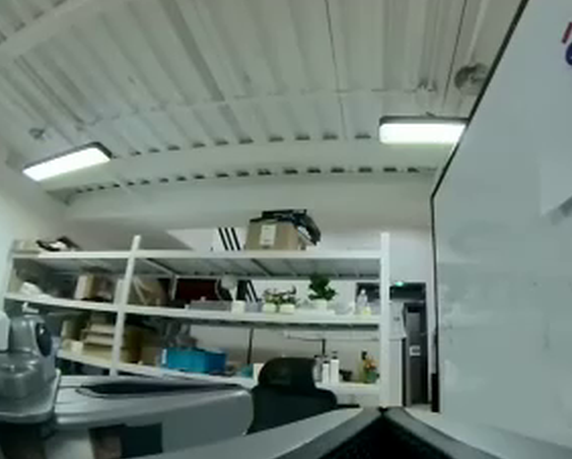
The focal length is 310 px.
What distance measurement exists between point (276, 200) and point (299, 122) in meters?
0.831

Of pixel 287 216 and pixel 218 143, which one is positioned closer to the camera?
pixel 287 216

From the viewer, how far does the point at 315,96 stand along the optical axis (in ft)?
7.085

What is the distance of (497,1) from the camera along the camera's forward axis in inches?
46.11

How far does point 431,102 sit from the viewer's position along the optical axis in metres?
1.955

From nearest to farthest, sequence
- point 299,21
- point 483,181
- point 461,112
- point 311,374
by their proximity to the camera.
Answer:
point 483,181 → point 311,374 → point 299,21 → point 461,112

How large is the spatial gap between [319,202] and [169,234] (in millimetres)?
2045

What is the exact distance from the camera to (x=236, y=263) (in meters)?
2.362

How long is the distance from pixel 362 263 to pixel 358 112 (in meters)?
1.130

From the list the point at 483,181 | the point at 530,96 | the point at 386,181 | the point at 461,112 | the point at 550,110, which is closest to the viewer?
the point at 550,110

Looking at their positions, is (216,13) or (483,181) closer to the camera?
(483,181)

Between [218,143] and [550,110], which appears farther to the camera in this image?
[218,143]

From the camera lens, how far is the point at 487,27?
4.353ft

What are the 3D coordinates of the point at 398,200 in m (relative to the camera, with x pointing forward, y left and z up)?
(2.695, -1.018, 0.287)

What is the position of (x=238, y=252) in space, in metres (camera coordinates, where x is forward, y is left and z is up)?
(2.227, 0.336, -0.161)

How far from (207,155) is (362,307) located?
6.468 feet

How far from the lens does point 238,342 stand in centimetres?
375.2

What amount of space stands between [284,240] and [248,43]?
4.277 feet

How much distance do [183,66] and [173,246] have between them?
8.359 ft

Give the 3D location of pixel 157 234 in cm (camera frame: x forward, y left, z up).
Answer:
(389.4, 158.9, -4.6)

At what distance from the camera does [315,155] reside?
2653 millimetres

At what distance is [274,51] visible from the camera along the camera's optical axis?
1.879 metres

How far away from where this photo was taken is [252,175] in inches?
126.59
